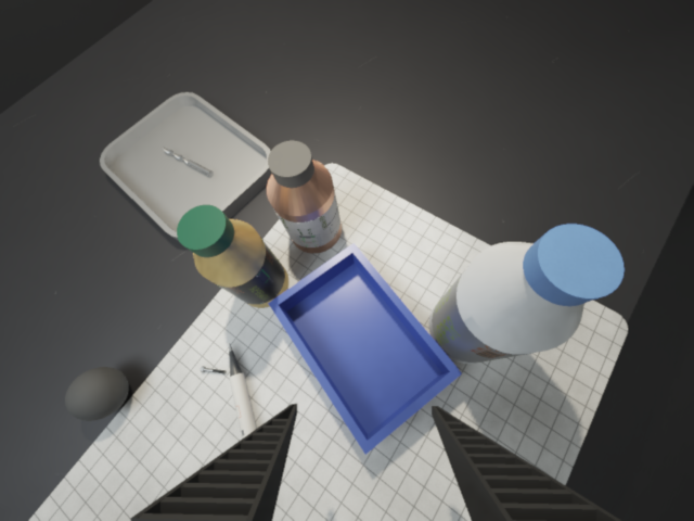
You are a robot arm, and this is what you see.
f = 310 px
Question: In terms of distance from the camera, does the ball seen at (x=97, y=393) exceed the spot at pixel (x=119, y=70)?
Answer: No.

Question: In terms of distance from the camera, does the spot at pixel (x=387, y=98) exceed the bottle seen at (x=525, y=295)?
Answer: Yes.

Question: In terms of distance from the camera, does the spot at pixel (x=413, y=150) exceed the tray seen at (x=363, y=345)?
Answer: Yes.

